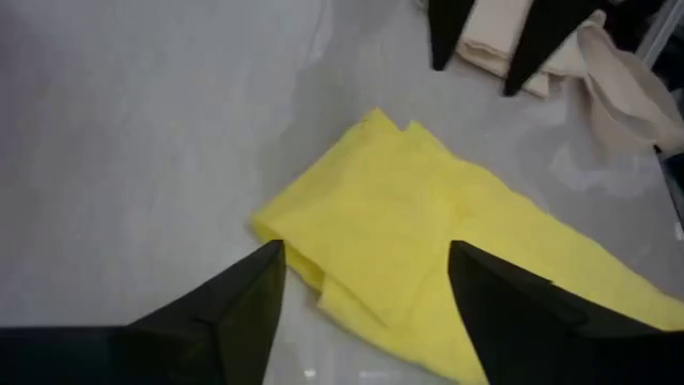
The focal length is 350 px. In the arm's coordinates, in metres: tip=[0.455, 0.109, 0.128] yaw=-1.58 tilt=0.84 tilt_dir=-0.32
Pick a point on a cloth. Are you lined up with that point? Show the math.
Cloth: at (369, 217)
Where the gripper would land if lowered vertically: (296, 306)
Offset right in the image ≈ 0.048 m
Offset up in the image ≈ 0.064 m
Image right, in the arm's axes = (cos(yaw), sin(yaw)) = (cos(-1.58), sin(-1.58)) = (-0.009, -1.000)
Image up, in the arm's axes = (-sin(yaw), cos(yaw)) = (1.000, -0.009)
Move = offset right × image right + offset up × image up = 0.048 × (-0.009, -1.000) + 0.064 × (1.000, -0.009) = (0.064, -0.049) m
Goal = tip + move = (0.455, 0.109) + (0.064, -0.049) = (0.519, 0.060) m
Distance to move = √(0.064² + (-0.049)²) = 0.081 m
Lined up (within 0.02 m)? 0.081 ≥ 0.02, so no
